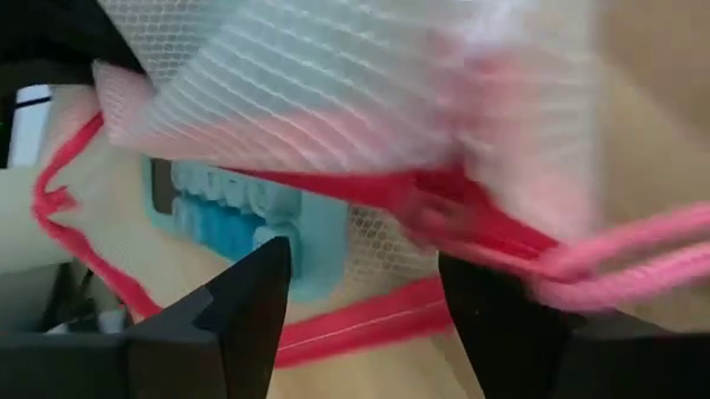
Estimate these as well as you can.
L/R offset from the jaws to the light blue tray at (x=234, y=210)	left by 5 cm
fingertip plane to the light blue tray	4 cm
